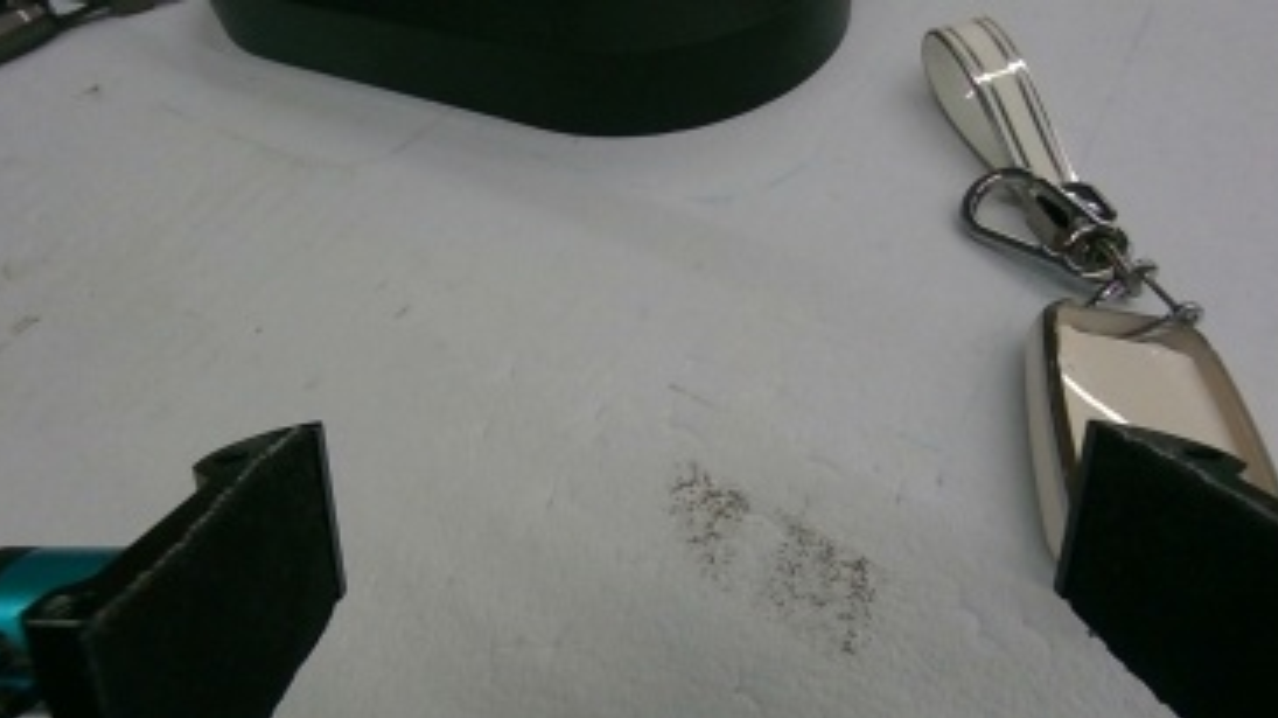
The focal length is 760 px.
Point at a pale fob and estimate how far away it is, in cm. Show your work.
Position in the image: (1125, 369)
Endpoints: (1030, 434), (1234, 382)
Size in the image = sqrt((1234 - 1030)**2 + (434 - 382)**2) = 211 px
Real size ~ 4.4 cm
Depth = focal length * real size / size in the image = 760 * 4.4 / 211 = 15.8 cm
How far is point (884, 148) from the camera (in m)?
0.235
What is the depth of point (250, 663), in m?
0.074
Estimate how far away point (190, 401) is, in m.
0.211
